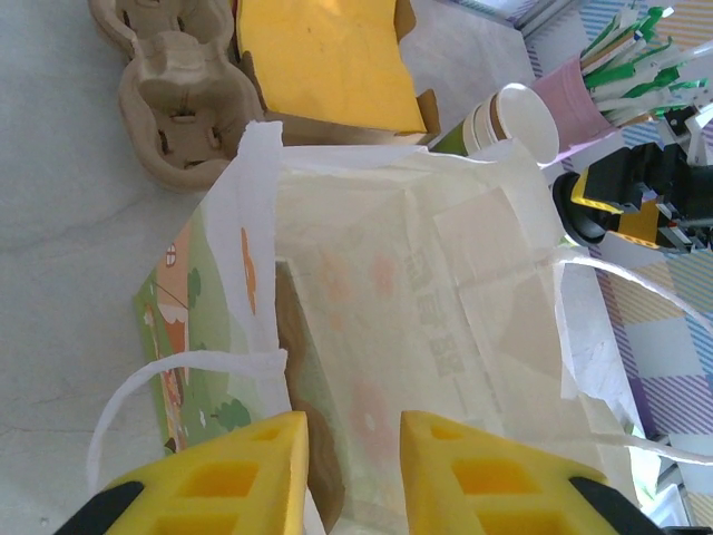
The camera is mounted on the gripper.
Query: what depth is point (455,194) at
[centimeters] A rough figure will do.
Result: 21 centimeters
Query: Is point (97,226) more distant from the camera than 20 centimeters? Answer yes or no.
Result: yes
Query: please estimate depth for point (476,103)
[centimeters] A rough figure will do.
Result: 63 centimeters
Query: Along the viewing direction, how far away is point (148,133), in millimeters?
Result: 308 millimeters
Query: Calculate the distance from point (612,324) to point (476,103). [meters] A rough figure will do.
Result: 0.44 meters
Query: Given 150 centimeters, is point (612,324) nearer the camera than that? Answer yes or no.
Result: yes
